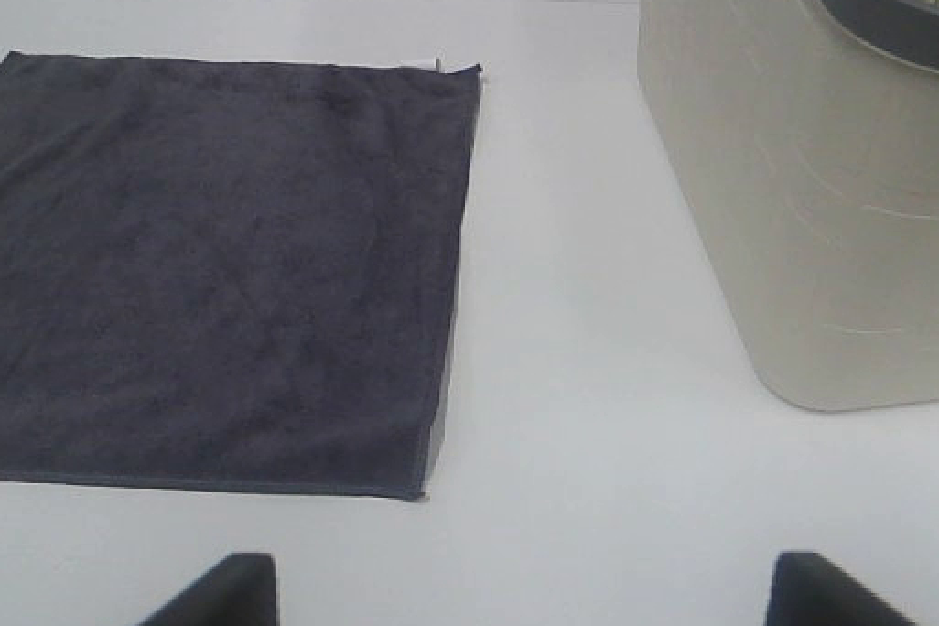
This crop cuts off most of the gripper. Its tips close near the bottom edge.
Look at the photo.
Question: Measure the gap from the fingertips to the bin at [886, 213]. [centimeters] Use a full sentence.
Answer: The straight-line distance between the gripper tips and the bin is 27.2cm.

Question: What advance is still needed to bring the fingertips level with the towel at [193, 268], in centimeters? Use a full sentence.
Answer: Measured along the approach axis, the fingertips are short of the towel by 39.4cm.

